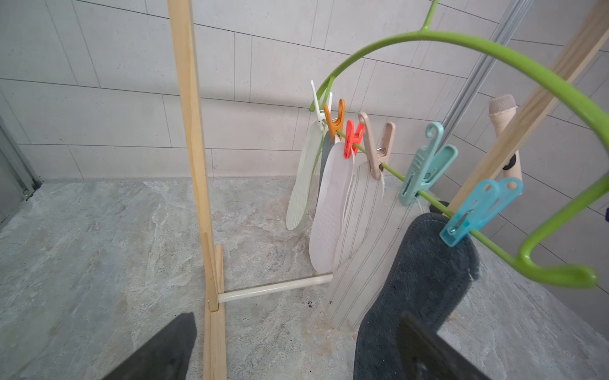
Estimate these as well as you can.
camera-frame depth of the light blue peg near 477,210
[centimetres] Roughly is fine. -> The depth is 15 cm.
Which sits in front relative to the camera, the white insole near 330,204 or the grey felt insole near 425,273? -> The grey felt insole is nearer the lens.
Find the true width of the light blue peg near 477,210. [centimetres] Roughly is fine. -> The light blue peg near 477,210: about 2 cm.
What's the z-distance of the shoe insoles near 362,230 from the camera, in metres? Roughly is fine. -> Looks like 0.27 m.
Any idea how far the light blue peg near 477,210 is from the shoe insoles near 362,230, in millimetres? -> Approximately 135 mm.
